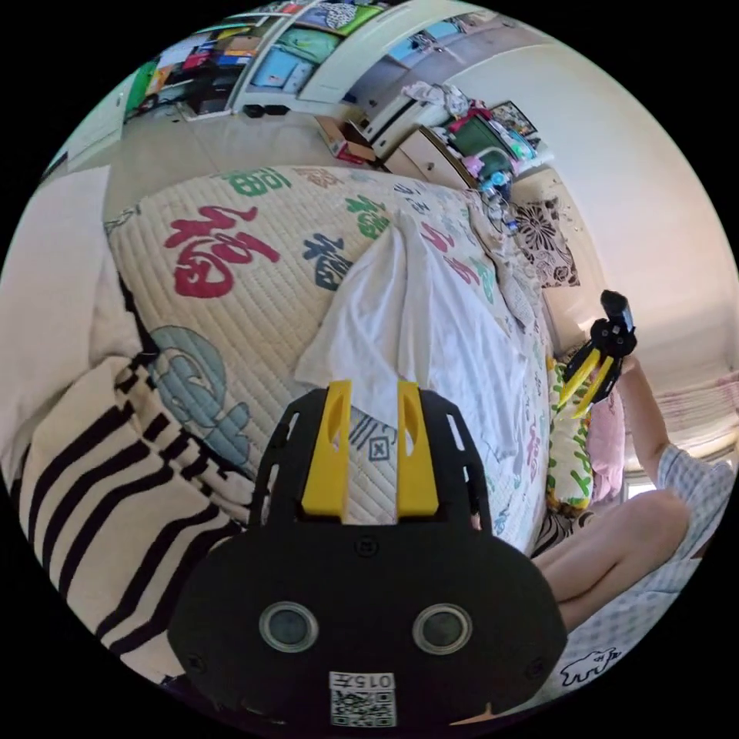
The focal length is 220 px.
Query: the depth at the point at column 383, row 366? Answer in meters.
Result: 0.248 metres or so.
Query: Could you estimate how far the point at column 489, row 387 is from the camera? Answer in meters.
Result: The depth is 0.420 metres.
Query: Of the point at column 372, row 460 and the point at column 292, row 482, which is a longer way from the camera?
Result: I'd go with the point at column 372, row 460.
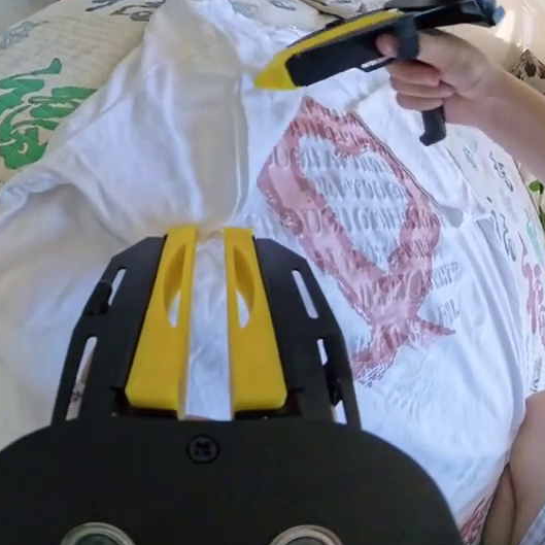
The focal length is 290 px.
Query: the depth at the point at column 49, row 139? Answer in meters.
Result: 0.148 metres or so.
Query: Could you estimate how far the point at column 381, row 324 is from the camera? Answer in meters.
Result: The depth is 0.243 metres.
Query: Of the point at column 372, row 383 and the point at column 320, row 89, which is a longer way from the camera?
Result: I'd go with the point at column 320, row 89.
